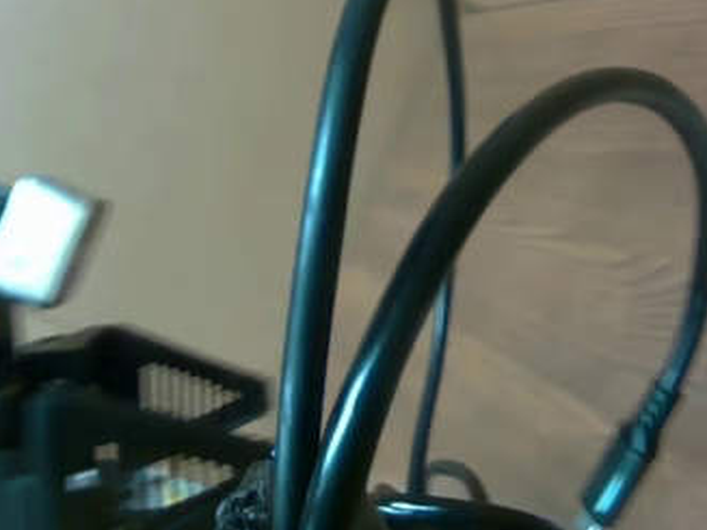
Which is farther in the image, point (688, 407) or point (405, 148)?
point (405, 148)

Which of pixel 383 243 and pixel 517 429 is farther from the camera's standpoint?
pixel 383 243

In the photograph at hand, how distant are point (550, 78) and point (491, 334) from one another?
281 mm

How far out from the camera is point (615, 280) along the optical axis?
1.855 ft

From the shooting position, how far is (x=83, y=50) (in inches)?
32.47

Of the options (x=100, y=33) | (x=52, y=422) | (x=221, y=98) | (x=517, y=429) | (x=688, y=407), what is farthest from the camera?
(x=221, y=98)

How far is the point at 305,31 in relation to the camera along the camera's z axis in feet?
3.005

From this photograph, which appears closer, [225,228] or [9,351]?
[9,351]

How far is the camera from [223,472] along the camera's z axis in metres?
0.219

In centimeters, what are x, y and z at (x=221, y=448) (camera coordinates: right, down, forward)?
(-4.1, 5.7, 21.8)

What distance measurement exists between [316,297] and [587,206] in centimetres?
57.7

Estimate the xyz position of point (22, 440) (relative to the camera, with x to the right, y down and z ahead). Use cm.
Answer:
(-10.2, 5.4, 21.3)

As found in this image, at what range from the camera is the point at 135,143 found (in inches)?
34.05

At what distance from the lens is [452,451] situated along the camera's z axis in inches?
25.67

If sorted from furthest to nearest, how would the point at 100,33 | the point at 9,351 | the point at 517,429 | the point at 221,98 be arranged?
the point at 221,98, the point at 100,33, the point at 517,429, the point at 9,351

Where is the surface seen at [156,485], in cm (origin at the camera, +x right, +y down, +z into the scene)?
(-6.1, 6.8, 21.7)

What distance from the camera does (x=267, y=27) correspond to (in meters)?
0.896

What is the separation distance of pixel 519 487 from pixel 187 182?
55.5 centimetres

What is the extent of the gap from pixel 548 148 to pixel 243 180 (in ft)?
1.334

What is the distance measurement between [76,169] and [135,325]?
0.212 m

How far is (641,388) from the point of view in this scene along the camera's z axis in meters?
0.507

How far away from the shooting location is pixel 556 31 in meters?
0.760

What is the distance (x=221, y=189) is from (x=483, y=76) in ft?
1.185
